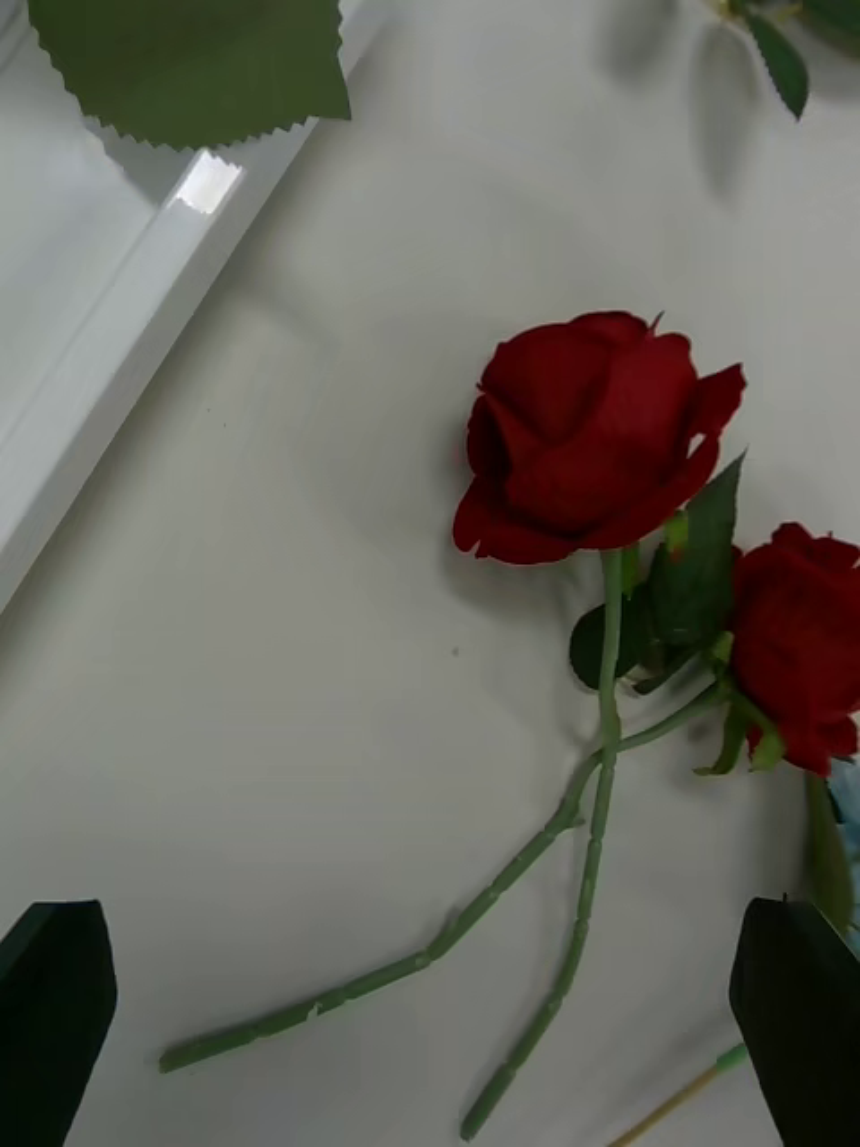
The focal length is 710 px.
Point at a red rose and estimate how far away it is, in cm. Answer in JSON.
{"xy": [586, 432], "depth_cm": 19.2}
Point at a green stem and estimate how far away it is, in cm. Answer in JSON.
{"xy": [568, 810], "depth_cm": 27.2}
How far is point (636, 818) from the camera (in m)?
0.28
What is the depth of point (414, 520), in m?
0.24
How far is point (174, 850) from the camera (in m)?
0.23
